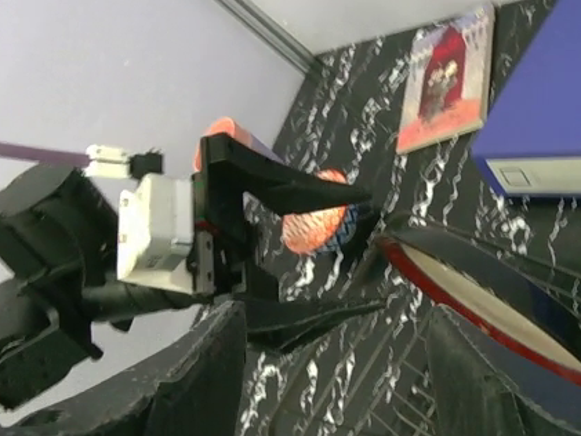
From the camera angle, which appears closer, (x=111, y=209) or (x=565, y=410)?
(x=565, y=410)

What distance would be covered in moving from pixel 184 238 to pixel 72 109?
59.9 centimetres

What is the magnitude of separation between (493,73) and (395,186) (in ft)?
0.600

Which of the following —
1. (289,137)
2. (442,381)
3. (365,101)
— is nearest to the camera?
(442,381)

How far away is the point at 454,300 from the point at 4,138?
62.9cm

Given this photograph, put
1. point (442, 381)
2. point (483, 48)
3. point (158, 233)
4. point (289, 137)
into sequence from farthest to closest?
point (289, 137)
point (483, 48)
point (158, 233)
point (442, 381)

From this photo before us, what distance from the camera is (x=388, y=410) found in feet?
1.777

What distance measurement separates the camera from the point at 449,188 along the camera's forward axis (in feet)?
2.036

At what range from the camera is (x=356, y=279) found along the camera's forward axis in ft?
2.173

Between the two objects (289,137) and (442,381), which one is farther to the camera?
(289,137)

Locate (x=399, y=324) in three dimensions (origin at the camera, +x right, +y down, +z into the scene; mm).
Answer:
(120, 117, 581)

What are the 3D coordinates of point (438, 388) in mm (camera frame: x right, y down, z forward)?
(36, 41, 126)

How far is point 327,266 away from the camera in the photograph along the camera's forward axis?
0.717m

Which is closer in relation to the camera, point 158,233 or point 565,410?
point 565,410

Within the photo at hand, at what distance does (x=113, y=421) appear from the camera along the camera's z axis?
0.071 meters

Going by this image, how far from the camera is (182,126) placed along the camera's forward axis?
0.903 meters

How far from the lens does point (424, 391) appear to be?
0.521 metres

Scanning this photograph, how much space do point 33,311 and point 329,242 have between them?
37.1 cm

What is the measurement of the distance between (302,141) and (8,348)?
62.7 centimetres

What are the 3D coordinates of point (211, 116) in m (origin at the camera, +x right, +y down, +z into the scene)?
(-0.130, -0.169, 0.931)

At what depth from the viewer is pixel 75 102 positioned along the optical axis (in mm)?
810

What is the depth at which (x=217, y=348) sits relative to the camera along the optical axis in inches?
4.58

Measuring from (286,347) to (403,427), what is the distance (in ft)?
0.726
